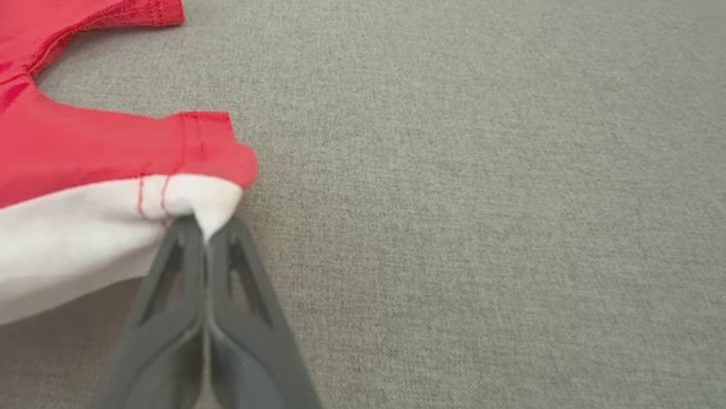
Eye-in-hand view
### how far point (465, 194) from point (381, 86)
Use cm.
7.6 centimeters

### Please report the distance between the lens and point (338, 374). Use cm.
17.2 centimeters

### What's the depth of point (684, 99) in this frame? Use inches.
12.0 inches

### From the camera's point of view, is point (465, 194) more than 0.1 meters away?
yes

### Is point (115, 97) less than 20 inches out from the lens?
yes

